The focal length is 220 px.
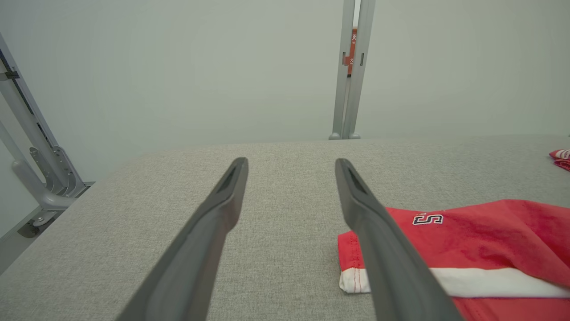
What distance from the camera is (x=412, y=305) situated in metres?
0.051

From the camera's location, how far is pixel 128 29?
1.899 feet

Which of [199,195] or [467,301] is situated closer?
[467,301]

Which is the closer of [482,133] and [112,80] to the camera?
[112,80]

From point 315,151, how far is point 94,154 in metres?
0.833

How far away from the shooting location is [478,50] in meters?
0.633

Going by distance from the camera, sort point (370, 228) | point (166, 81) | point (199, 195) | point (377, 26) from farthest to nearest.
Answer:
point (166, 81)
point (377, 26)
point (199, 195)
point (370, 228)

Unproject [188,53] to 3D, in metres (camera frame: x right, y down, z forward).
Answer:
(-0.277, -0.290, 0.620)

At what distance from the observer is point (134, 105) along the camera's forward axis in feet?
2.253

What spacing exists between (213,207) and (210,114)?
27.26 inches

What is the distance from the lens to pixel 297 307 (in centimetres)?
18.4

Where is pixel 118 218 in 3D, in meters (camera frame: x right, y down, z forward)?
(-0.218, 0.084, 0.280)

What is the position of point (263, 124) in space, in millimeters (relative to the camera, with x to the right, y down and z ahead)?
(-73, -101, 741)

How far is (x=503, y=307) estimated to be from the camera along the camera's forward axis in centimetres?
15.6

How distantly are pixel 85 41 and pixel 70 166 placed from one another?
0.481 m

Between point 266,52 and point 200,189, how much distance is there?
0.470 meters

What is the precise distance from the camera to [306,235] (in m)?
0.243

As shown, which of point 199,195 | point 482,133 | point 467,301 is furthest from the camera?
point 482,133

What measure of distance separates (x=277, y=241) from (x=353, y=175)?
17.1cm

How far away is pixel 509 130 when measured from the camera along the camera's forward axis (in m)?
0.776

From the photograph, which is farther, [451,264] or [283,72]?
[283,72]

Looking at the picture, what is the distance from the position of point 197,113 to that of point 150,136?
19.1 centimetres

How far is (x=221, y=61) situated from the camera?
2.086 ft
